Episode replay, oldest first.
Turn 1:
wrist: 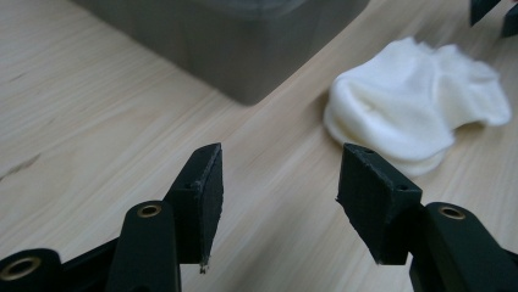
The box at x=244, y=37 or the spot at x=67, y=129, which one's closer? box at x=244, y=37
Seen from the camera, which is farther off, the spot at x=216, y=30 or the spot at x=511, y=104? spot at x=511, y=104
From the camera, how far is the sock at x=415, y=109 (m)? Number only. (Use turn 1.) 0.159
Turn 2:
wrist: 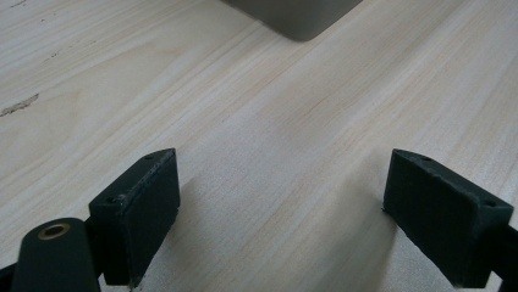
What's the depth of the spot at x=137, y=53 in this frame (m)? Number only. 0.141
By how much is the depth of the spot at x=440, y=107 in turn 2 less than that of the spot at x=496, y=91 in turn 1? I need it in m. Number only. 0.059
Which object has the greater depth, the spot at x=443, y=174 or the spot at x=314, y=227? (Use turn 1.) spot at x=443, y=174
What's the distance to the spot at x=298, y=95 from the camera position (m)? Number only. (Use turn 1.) 0.203
